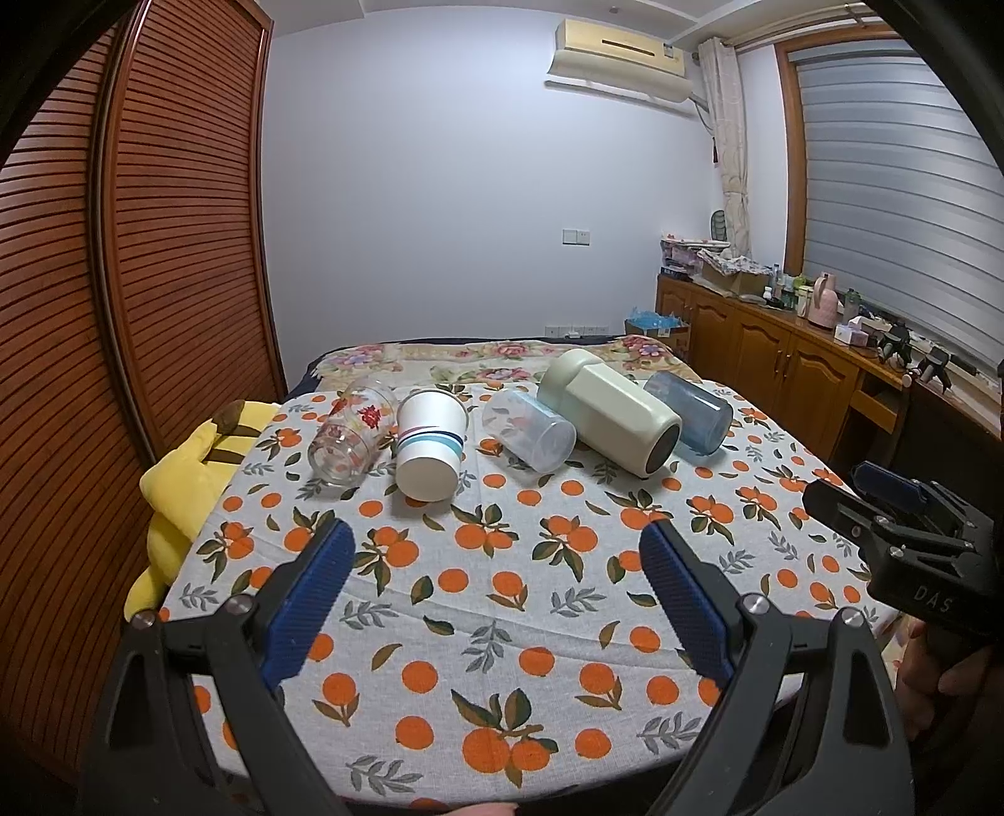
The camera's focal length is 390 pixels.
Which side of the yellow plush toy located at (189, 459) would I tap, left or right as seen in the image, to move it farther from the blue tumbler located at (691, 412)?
right

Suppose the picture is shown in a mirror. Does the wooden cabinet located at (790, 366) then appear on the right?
no

